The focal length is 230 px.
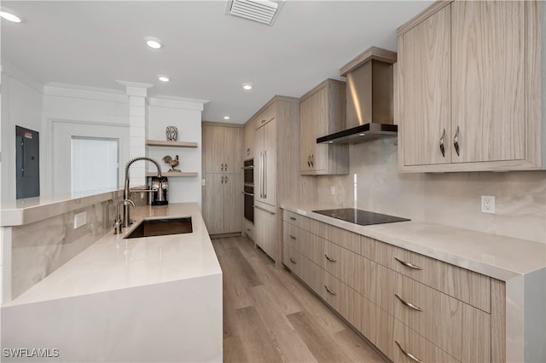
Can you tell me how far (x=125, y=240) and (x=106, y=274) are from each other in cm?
53

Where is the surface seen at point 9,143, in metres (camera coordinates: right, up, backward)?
(-2.70, 0.39, -2.39)

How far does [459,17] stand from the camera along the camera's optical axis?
1.35m

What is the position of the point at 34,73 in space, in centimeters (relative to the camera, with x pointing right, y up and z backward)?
(-257, 116, -251)

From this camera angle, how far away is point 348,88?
90.8 inches

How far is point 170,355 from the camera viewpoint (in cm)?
88

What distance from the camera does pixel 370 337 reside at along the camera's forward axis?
164 cm

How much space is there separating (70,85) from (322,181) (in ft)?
11.2

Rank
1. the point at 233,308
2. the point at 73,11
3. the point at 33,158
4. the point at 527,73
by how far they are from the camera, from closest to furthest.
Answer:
1. the point at 527,73
2. the point at 73,11
3. the point at 233,308
4. the point at 33,158

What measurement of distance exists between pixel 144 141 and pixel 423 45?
10.1 feet

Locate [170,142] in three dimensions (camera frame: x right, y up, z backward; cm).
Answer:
(-140, 53, -317)

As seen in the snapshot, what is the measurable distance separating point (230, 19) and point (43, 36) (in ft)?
5.04

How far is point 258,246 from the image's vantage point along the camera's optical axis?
4.00 metres

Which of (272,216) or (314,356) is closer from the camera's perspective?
(314,356)

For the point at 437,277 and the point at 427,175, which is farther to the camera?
the point at 427,175

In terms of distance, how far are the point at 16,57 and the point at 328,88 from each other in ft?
10.1

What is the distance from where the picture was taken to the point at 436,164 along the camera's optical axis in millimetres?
1493

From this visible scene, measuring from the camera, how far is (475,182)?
5.15ft

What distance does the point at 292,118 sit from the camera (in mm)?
3250

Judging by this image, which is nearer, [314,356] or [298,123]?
[314,356]

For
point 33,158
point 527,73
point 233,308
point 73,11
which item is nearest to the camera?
point 527,73

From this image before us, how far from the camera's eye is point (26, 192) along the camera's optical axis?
261 cm

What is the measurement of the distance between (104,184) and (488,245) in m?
4.07
